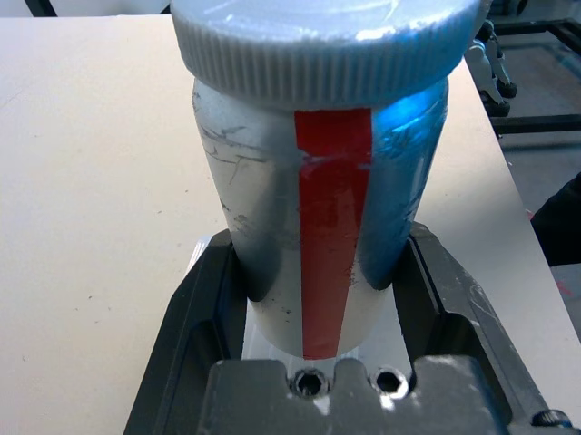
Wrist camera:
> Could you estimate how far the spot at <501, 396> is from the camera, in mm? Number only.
69
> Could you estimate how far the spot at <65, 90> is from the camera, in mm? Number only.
449
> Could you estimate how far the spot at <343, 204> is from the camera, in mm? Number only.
81
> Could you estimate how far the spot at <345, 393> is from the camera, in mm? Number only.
63
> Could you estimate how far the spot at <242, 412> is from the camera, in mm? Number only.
61
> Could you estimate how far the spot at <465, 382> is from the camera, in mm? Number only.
64
